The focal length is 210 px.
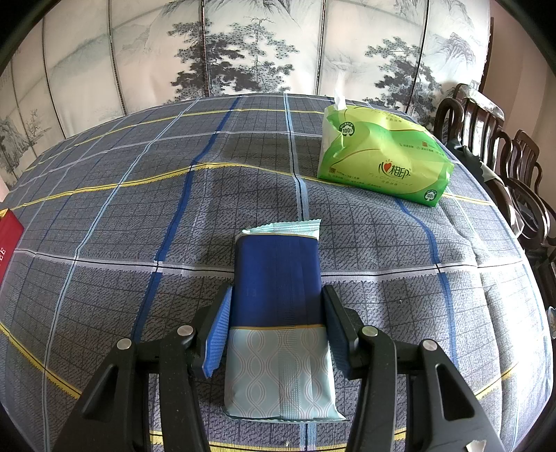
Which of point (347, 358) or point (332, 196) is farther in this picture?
point (332, 196)

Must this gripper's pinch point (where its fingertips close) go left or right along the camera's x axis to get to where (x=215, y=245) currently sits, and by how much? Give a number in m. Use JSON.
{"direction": "left", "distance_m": 0.045}

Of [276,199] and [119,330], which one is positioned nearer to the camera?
[119,330]

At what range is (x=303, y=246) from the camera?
129 millimetres

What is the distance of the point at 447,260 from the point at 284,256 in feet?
0.470

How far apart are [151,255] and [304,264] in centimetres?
11.2

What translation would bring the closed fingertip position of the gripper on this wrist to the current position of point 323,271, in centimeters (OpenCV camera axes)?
(2.9, -1.3, 0.9)

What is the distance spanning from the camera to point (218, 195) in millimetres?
178

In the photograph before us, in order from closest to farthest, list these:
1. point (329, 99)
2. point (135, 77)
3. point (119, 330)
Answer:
point (119, 330) → point (329, 99) → point (135, 77)

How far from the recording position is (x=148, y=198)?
0.182 m

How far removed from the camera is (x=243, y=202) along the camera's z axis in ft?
0.565

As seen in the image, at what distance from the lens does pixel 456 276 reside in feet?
0.433

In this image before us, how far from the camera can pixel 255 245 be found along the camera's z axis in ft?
0.422

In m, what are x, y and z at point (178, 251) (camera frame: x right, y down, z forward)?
(-0.072, 0.011, 0.144)

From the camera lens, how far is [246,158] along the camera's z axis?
0.225 m

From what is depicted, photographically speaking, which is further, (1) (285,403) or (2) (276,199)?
(2) (276,199)

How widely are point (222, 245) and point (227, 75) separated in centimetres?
91.5

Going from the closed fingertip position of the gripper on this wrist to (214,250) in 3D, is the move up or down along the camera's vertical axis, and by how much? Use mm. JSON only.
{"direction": "up", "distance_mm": 26}

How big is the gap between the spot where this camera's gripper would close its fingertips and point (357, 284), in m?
0.052

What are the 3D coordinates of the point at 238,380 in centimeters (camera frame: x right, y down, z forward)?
(-1.8, 6.8, 8.3)

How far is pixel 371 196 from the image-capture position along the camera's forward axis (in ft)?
0.619

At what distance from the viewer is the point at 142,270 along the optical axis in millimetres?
133

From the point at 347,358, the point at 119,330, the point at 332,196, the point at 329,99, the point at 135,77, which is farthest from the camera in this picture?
the point at 135,77

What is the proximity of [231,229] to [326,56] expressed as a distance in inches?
38.92

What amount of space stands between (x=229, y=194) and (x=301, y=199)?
0.203 feet

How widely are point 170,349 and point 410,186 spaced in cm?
21.8

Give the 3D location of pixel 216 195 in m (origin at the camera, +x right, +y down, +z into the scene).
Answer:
(-0.053, -0.035, 0.179)
